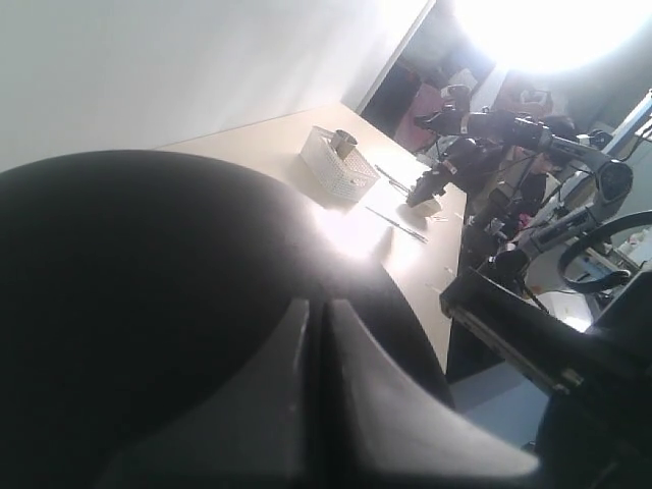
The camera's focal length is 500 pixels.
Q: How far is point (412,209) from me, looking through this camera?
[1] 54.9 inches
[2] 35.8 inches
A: 1
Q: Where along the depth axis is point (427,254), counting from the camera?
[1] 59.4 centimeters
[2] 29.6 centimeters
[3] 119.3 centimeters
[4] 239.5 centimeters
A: 3
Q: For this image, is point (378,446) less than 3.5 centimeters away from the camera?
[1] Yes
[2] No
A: 2
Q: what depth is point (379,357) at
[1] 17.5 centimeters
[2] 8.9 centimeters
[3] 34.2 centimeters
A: 2
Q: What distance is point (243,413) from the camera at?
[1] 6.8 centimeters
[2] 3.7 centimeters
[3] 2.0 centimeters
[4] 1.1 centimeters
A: 1
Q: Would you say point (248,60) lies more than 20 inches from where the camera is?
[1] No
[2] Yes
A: 2
